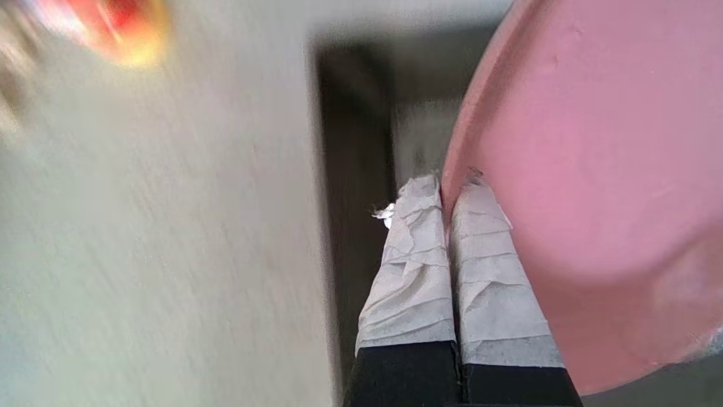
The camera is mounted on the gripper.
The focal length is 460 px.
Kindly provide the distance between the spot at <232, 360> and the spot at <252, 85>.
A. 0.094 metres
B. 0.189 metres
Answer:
B
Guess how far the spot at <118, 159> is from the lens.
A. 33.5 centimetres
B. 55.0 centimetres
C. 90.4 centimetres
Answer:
A
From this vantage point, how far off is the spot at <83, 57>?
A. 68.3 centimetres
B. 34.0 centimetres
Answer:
B
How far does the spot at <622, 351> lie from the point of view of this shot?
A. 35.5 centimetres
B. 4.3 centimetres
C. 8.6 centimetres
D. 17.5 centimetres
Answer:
D
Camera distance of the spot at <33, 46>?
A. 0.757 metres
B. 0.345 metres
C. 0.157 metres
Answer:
B
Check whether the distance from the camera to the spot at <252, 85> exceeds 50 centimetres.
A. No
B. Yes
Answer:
A
